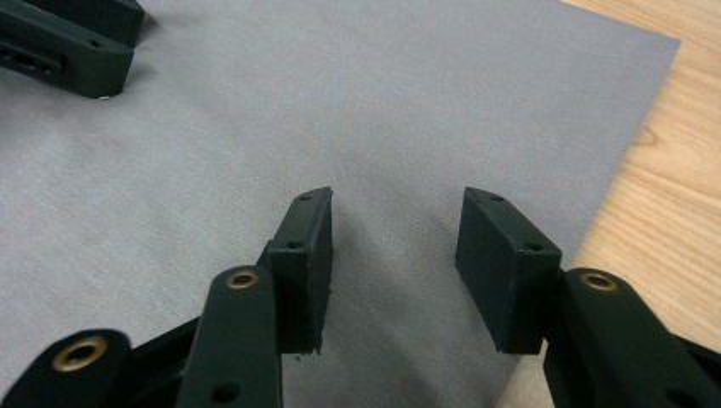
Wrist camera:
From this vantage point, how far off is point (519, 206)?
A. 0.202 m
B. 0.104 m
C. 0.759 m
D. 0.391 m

B

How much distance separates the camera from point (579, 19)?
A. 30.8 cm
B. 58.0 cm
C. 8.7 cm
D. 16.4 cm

D

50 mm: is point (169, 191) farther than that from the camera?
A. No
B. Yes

B

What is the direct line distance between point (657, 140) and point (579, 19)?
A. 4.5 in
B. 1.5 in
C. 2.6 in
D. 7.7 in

C

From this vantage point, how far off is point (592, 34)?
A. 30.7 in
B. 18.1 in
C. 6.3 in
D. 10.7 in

C

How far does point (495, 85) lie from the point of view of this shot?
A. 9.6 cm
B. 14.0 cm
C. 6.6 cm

B

